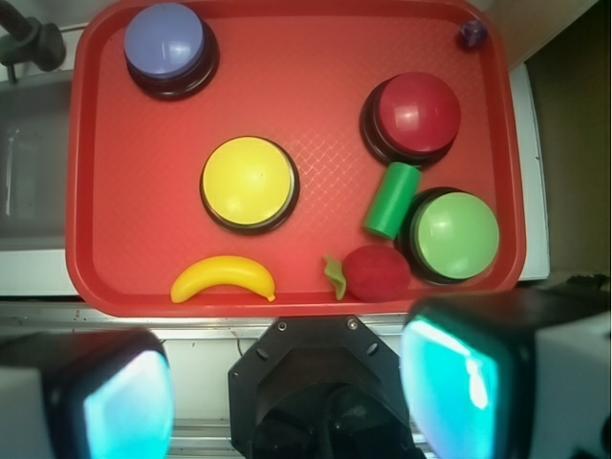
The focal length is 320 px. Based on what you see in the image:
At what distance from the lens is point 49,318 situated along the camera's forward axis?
277 mm

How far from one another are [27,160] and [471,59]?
1.456 ft

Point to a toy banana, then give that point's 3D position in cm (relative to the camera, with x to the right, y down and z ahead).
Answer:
(222,277), at (-5.6, 3.6, 25.9)

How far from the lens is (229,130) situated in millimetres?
286

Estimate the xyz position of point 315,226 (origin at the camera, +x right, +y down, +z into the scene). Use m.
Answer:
(0.022, -0.007, 0.284)

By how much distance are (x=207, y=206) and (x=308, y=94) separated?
139mm

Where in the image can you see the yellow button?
[249,182]

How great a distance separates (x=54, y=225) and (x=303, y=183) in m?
0.235

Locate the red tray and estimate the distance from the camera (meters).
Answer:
(316, 38), 0.292 meters

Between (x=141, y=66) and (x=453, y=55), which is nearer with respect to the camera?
(x=141, y=66)

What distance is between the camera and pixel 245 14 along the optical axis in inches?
11.40

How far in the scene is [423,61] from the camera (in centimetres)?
29.3

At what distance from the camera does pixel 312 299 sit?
0.274 meters

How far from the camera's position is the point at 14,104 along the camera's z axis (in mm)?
284

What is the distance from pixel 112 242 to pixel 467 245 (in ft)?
0.997

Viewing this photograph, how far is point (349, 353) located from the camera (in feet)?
0.840

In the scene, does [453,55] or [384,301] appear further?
[453,55]

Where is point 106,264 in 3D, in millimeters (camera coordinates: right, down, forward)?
(-167, 27, 279)

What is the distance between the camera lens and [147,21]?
0.256m
